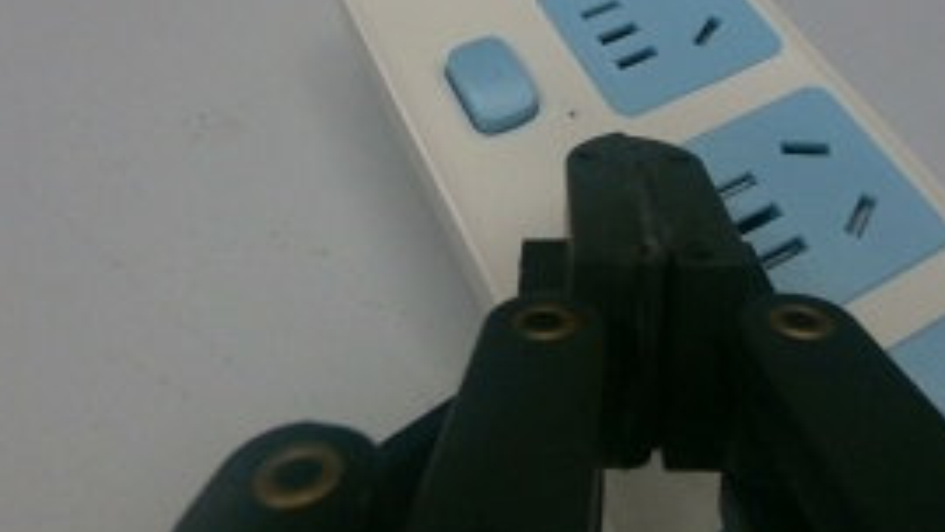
A point further along the ray from the blue socket past the blue switch lies on which side of the blue switch, left or right?
Answer:
left
If the photo is cropped starting at the lower edge, would the blue switch be removed before the blue socket?
Answer:
no
With a horizontal ruler's zero at the left edge of the photo, which has the larger reading, the blue switch or the blue socket?
Answer:
the blue socket
